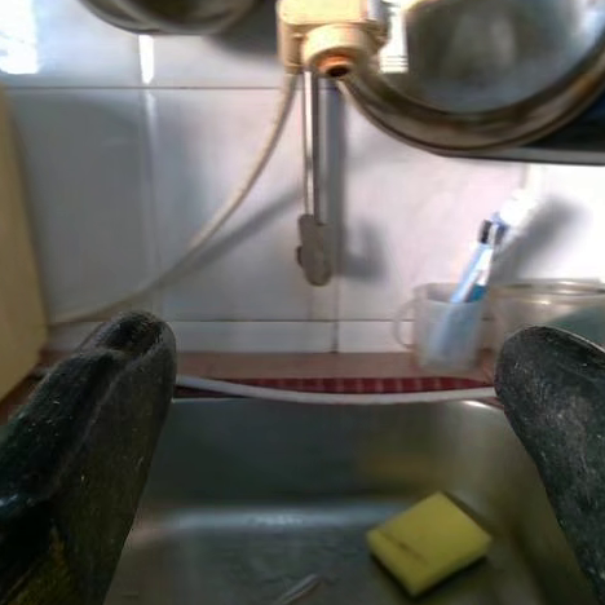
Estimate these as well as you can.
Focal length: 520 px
the sponge width (real):
7 centimetres
the sponge distance from viewpoint:
48 centimetres
